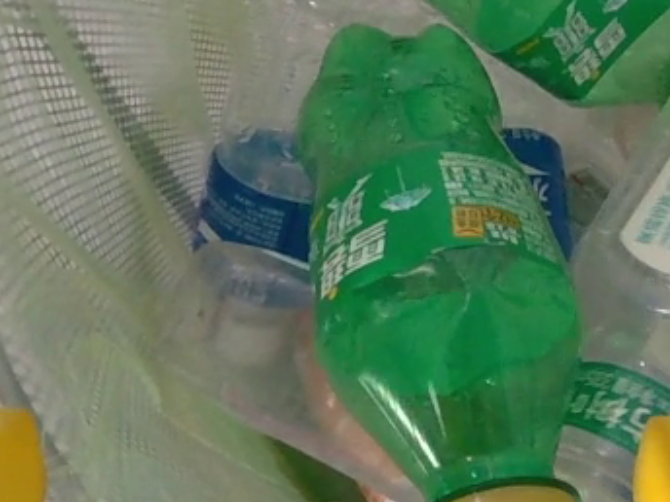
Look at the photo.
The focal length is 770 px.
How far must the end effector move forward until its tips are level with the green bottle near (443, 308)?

about 6.0 centimetres

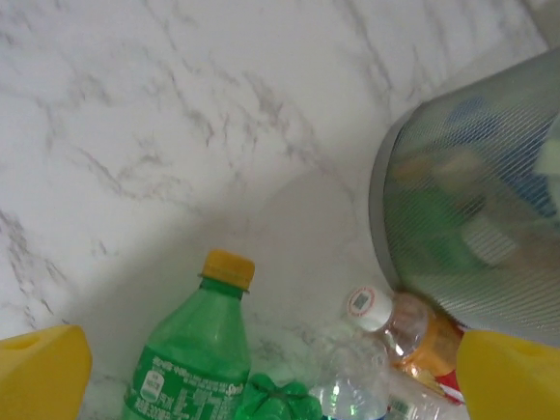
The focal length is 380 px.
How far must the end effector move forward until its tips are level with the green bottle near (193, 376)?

about 5.8 centimetres

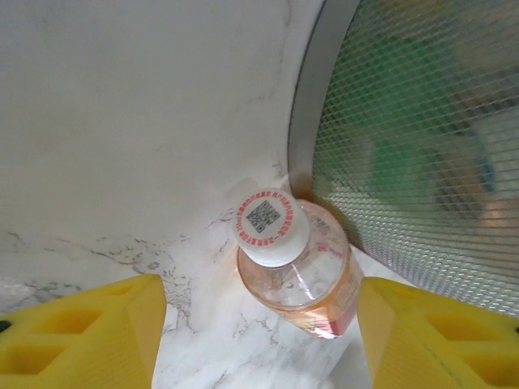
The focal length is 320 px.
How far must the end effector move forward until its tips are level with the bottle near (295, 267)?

about 3.6 centimetres

